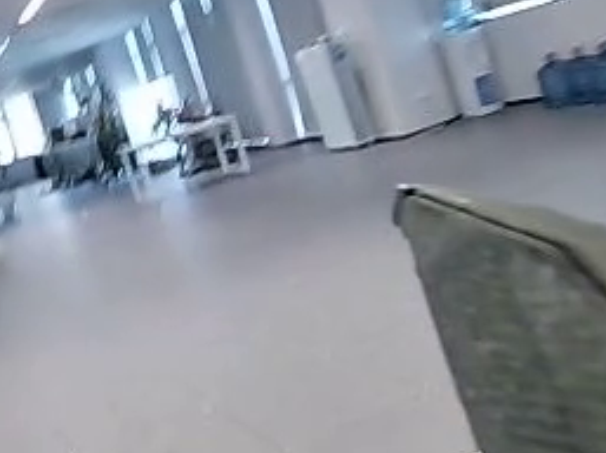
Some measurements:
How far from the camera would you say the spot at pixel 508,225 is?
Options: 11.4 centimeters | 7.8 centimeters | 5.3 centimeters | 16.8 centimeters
7.8 centimeters

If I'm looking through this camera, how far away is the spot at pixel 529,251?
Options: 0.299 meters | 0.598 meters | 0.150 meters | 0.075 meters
0.075 meters

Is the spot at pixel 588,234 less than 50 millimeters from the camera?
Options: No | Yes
No

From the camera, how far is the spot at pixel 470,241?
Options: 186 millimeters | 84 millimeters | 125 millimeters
84 millimeters

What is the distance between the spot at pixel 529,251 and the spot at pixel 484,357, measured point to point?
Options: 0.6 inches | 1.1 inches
0.6 inches

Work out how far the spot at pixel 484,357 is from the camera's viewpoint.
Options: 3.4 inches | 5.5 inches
3.4 inches

